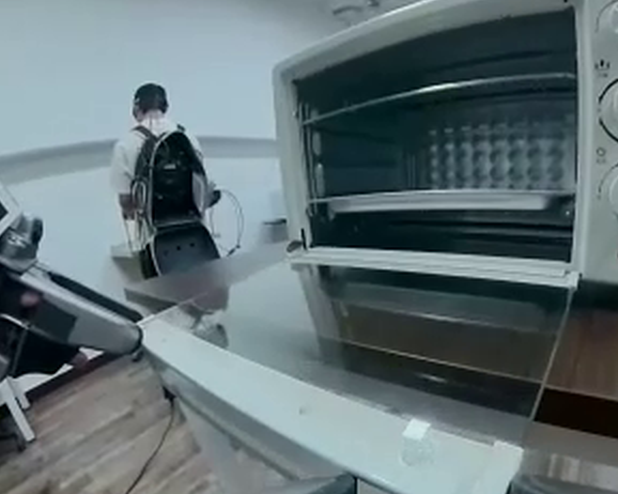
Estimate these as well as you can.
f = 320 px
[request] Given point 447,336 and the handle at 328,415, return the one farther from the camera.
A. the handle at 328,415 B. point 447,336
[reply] B
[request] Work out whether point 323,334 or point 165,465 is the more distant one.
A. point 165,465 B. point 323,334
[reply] A
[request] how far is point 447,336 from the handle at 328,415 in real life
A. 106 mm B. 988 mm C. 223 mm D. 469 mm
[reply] A
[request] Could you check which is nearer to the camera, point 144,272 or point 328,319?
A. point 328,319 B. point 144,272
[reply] A
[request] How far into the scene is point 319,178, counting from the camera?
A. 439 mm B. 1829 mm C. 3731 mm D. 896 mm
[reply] A
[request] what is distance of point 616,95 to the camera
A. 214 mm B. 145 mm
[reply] B
